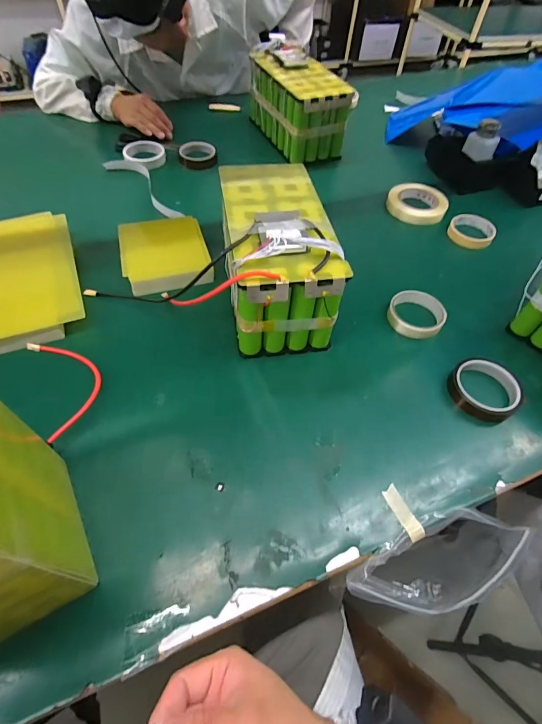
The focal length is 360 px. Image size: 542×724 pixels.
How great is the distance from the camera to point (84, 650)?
1.076 ft

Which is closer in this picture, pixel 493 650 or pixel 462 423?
pixel 462 423

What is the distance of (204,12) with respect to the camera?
82.3 centimetres

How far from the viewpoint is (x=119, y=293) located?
603 mm

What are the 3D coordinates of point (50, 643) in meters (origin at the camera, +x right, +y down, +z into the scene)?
(-0.203, 0.259, 0.334)

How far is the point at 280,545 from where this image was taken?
0.386 m

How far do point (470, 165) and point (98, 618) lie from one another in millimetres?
971

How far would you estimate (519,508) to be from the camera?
68.1 cm

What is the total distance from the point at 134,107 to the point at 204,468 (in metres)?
0.874

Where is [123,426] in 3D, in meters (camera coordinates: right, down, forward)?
(-0.185, 0.081, 0.453)

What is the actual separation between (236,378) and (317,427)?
133 millimetres

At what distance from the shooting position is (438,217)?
2.467 feet

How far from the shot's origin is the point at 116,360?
51.0 centimetres

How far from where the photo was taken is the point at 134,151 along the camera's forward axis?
833 millimetres

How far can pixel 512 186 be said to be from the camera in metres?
0.779

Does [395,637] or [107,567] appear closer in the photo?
[107,567]

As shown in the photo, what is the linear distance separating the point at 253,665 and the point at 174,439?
24.9cm

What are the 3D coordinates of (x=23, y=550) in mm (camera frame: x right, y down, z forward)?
(-167, 127, 245)

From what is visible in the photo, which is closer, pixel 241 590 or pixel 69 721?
pixel 241 590

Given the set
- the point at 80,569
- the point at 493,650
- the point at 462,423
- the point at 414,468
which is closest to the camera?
the point at 80,569

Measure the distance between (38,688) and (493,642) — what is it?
80.5 centimetres

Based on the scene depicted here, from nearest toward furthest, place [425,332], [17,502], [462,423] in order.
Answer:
[17,502], [462,423], [425,332]

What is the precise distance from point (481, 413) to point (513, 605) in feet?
1.706
